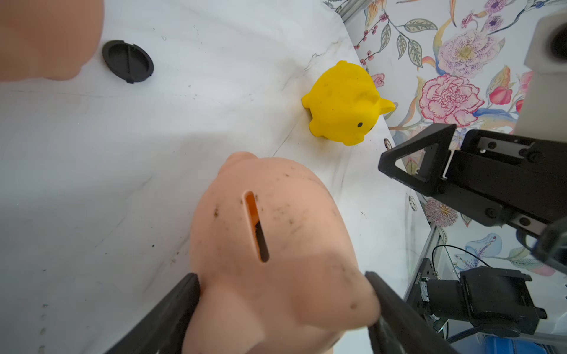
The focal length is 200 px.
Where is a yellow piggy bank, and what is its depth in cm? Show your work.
Pixel: (345, 103)
Edges: (317, 80), (368, 131)
Size in pixels = √((368 − 317)² + (131 − 80)²) = 72 px
Real size ≈ 10.6 cm
Distance from the camera = focal length × real size ÷ size in pixels = 200 × 10.6 ÷ 72 = 29.4 cm
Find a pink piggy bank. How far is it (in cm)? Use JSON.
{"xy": [278, 253], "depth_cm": 7.6}
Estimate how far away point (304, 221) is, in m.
0.082
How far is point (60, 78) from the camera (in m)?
0.136
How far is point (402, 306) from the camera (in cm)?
7.2
